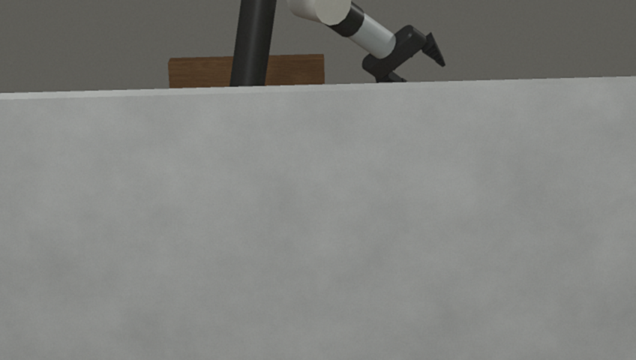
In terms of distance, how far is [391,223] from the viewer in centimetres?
100.3

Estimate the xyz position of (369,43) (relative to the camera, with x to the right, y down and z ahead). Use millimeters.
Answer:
(74, -196, 1747)

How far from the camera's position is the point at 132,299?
1.021 metres

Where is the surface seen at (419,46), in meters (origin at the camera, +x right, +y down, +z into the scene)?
(0.149, -0.195, 1.779)

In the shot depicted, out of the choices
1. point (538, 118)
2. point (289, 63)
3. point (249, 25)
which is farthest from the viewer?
point (289, 63)

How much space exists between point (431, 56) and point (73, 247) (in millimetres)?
911

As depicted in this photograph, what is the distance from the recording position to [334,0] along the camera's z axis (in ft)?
5.477

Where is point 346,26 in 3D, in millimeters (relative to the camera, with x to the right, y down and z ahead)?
(41, -216, 1711)

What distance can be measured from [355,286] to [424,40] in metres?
0.823

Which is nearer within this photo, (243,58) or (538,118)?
(538,118)

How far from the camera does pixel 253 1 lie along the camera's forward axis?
161.4 centimetres

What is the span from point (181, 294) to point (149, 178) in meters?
0.106

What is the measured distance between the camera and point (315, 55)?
4.063 meters

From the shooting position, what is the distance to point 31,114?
968 mm

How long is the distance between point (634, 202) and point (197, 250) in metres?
0.363

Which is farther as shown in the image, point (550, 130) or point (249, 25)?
point (249, 25)

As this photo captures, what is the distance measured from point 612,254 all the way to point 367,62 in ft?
2.753

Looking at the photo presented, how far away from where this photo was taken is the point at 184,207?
0.995 metres

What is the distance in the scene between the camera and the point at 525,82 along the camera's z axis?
97.3 cm

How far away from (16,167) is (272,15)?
0.706 meters

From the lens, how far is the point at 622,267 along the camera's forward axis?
3.341 ft

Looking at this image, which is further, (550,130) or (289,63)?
(289,63)

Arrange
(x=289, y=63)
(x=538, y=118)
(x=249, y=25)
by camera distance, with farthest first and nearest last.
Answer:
(x=289, y=63), (x=249, y=25), (x=538, y=118)
